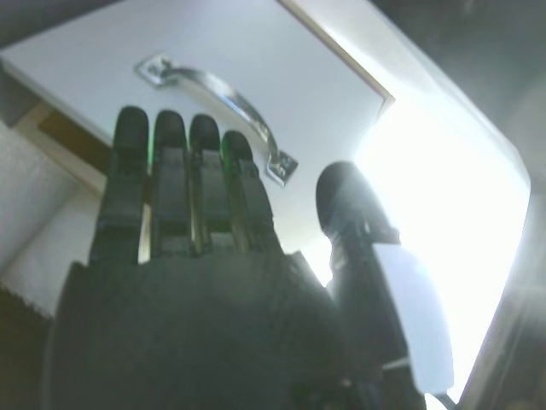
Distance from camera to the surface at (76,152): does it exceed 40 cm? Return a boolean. False
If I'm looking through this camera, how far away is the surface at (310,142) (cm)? Somewhere near 29.7 cm.
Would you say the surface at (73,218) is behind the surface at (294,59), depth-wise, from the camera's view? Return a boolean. True
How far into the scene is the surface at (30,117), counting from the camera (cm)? The surface at (30,117) sits about 21.5 cm away.
